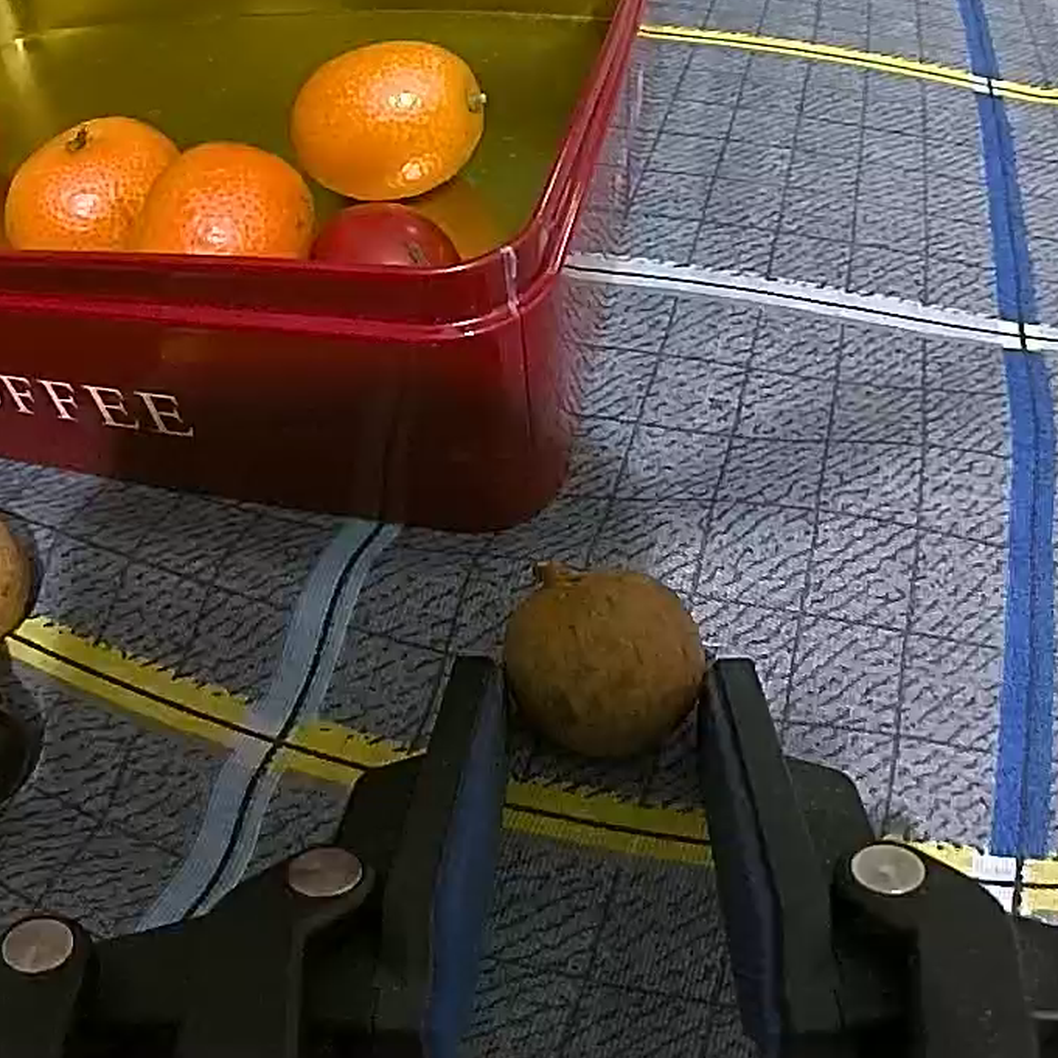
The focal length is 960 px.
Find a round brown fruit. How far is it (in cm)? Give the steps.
Pixel: (602, 651)
Edges: (595, 757), (611, 568)
Apparent size = √((611 - 595)² + (757 - 568)²) = 190 px
Actual size ≈ 2.4 cm
Distance from the camera = focal length × actual size / apparent size = 960 × 2.4 / 190 = 12.1 cm
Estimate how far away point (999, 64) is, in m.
0.256
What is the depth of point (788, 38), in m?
0.258
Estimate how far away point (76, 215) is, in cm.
16.1
